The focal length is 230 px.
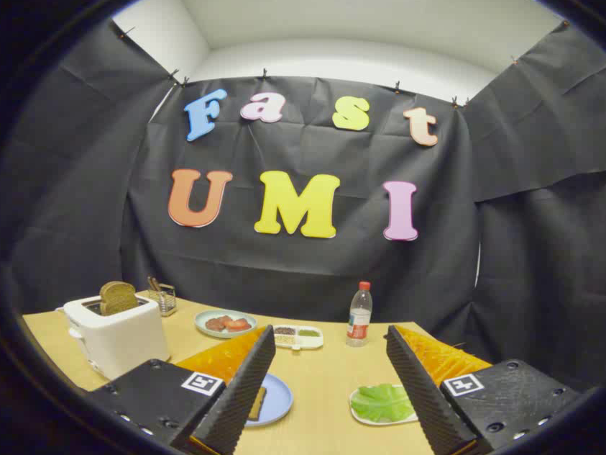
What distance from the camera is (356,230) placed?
99.4 centimetres

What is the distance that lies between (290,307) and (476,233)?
0.964 meters

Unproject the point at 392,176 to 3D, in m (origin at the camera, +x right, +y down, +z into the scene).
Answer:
(0.418, -0.277, 1.012)

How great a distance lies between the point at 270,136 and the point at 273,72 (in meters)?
0.556

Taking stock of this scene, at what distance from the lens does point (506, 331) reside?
0.553 meters

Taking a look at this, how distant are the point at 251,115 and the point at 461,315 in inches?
63.00

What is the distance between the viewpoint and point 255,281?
972mm

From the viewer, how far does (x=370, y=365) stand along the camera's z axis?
1.513ft

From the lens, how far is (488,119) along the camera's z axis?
75.5 cm

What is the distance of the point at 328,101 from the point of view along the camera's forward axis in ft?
3.462

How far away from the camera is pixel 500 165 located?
2.359ft

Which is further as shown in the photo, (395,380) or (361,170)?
(361,170)

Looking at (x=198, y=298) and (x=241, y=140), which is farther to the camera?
(x=241, y=140)

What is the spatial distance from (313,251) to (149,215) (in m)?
0.846

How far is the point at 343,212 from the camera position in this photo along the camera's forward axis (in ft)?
3.323

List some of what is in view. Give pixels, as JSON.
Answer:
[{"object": "wire holder", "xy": [162, 297]}, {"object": "wooden table", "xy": [320, 401]}, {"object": "brown bread slice", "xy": [118, 296]}, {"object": "water bottle", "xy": [360, 314]}, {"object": "blue plate", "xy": [277, 399]}, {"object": "small white tray", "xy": [361, 415]}]

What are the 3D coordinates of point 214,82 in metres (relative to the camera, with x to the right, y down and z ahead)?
(-0.603, -1.008, 1.074)
